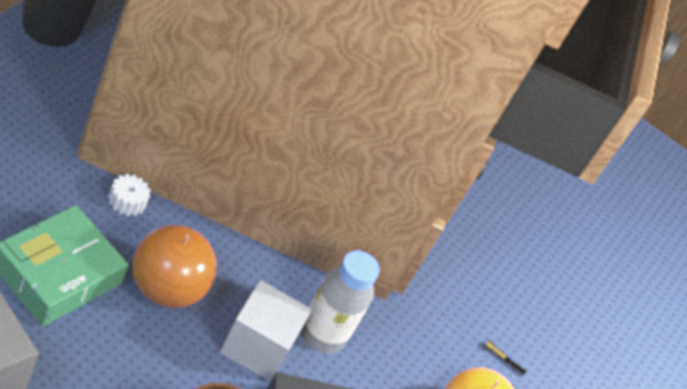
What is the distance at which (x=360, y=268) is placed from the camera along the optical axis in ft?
4.01

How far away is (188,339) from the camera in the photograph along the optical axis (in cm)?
124.1

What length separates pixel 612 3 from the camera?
1348 mm

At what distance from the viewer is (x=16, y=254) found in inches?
47.17

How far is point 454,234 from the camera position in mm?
1424

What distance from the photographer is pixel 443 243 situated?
4.631 ft

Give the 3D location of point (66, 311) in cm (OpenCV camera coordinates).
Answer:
(-22.6, 9.6, 121.0)

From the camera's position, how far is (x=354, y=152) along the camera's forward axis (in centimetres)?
123.1

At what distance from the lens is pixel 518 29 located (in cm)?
110.5

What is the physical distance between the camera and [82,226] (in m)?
1.24
